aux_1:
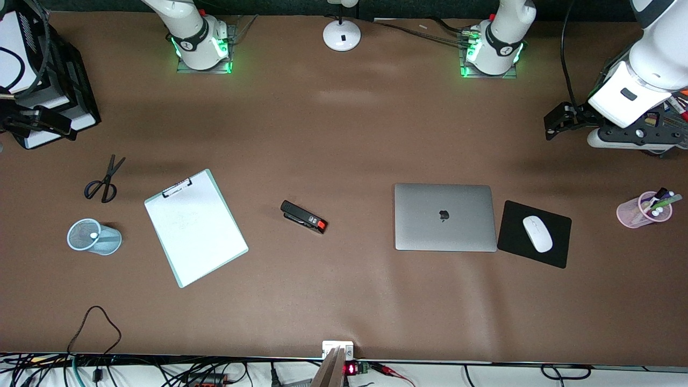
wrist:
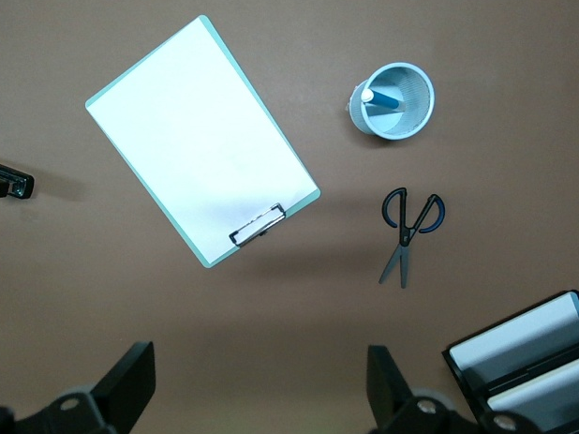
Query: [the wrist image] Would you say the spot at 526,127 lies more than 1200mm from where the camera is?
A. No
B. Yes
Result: A
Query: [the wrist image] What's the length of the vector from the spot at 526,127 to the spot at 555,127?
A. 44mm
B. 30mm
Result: A
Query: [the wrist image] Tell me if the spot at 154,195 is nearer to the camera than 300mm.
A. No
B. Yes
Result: A
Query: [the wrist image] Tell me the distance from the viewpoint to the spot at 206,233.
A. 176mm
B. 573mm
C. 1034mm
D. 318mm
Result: B
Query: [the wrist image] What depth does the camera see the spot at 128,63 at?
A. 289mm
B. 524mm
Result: B
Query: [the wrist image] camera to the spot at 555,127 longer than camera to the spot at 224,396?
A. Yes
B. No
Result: B
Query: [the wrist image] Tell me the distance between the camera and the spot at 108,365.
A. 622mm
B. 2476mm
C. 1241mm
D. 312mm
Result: A
